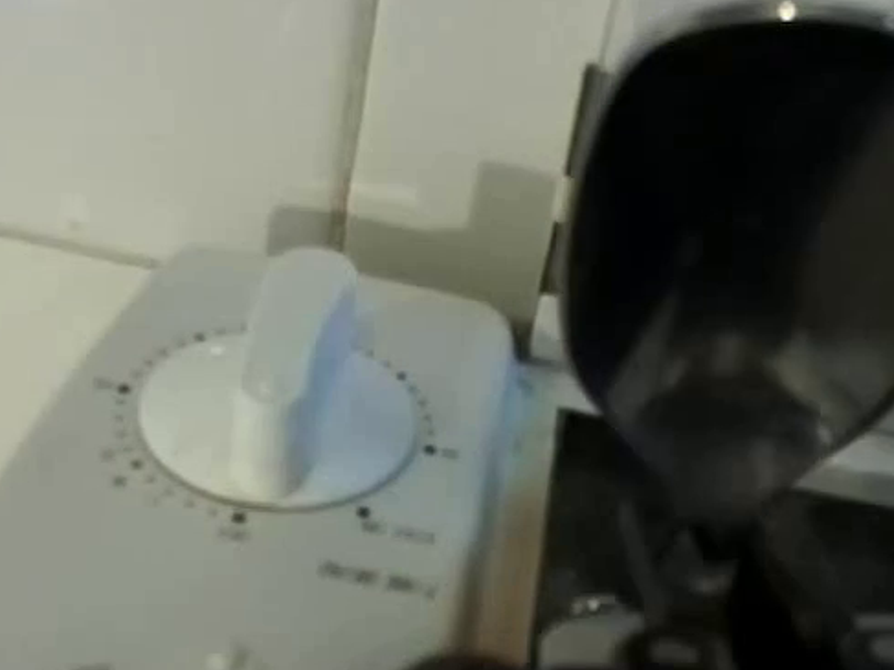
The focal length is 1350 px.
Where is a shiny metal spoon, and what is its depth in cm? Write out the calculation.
Location: (766, 219)
Endpoints: (721, 532), (797, 1)
Size in pixels = sqrt((797 - 721)**2 + (532 - 1)**2) = 536 px
Physical size ~ 6.1 cm
Depth = focal length * physical size / size in pixels = 1350 * 6.1 / 536 = 15.4 cm
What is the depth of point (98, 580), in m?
0.161
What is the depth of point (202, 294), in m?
0.215
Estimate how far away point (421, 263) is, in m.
0.250
